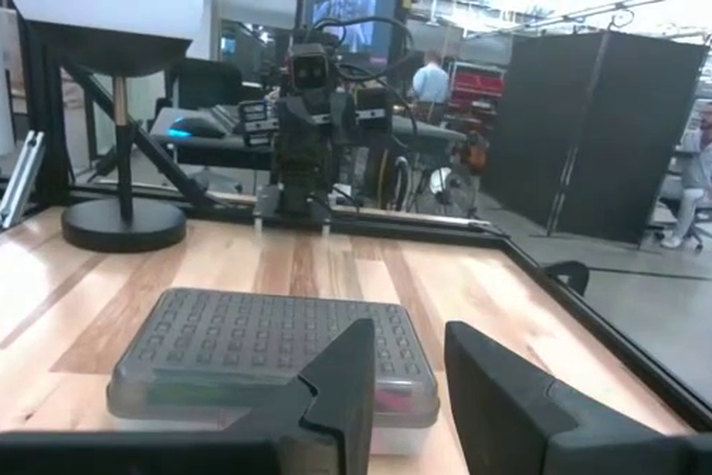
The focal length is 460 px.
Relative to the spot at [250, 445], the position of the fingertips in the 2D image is higher.
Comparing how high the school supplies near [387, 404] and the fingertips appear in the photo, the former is lower.
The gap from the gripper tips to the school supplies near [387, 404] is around 207 mm.
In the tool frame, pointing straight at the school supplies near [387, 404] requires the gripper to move down.
